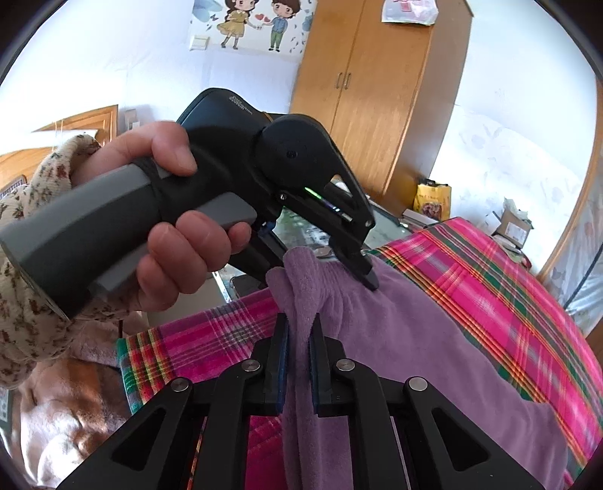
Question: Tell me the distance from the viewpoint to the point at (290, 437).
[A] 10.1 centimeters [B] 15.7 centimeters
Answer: [A]

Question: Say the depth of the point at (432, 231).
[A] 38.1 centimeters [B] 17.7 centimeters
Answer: [A]

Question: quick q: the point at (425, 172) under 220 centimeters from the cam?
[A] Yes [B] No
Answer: [A]

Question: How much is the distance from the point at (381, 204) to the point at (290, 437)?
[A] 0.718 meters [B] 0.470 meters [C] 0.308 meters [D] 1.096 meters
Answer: [D]

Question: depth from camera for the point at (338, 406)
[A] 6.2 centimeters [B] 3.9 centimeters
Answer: [A]

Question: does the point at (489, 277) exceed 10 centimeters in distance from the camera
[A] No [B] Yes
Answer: [B]

